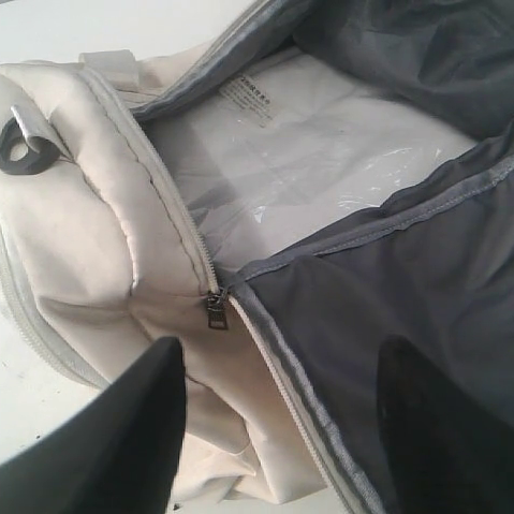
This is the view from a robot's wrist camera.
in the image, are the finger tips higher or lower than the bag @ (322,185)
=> In the image, the finger tips appear lower than the bag @ (322,185).
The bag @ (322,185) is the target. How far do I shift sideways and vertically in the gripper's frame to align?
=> It's 1.4 inches right and 1.5 inches down.
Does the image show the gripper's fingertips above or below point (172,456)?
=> In the image, the gripper's fingertips are above point (172,456).
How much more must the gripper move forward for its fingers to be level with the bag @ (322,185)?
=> That'd be 12.0 inches.
